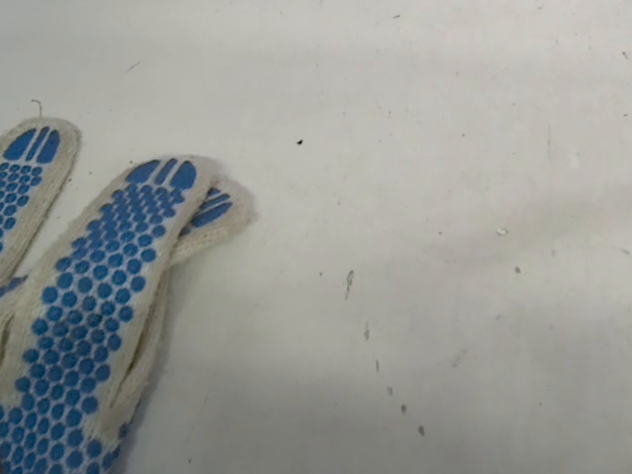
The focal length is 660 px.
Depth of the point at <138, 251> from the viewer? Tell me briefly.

Looking through the camera, the point at <138, 251> is about 170 mm away.

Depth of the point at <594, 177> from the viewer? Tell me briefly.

Looking through the camera, the point at <594, 177> is about 187 mm away.

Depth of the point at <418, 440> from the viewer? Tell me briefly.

Looking through the camera, the point at <418, 440> is about 164 mm away.

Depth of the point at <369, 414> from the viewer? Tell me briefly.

Looking through the camera, the point at <369, 414> is about 168 mm away.

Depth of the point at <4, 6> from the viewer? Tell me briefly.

Looking through the camera, the point at <4, 6> is about 269 mm away.

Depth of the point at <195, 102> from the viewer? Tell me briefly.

Looking through the camera, the point at <195, 102> is about 225 mm away.

